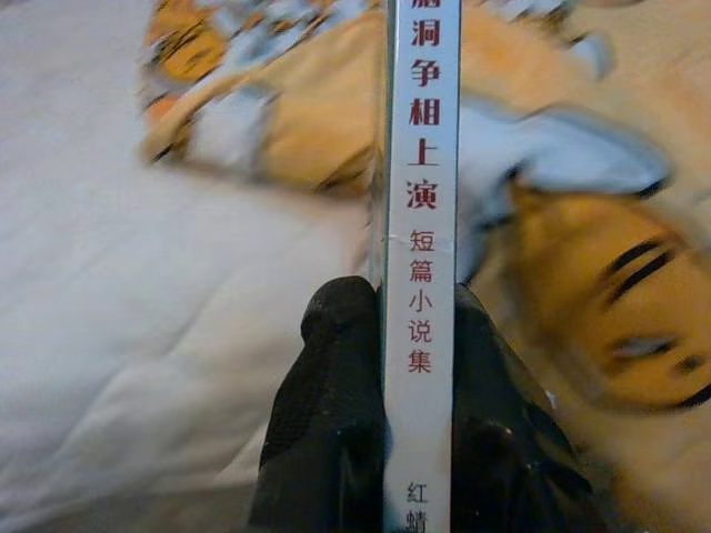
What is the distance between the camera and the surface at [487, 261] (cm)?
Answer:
31.8
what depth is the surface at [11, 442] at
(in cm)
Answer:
36.0
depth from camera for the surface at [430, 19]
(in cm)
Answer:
7.3
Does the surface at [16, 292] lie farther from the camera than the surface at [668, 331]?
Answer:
yes
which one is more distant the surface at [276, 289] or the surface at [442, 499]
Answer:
surface at [276, 289]
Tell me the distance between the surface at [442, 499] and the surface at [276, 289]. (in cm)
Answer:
31.7
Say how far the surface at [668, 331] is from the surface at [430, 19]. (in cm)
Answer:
26.6
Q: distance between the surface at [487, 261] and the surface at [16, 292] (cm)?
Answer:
42.3
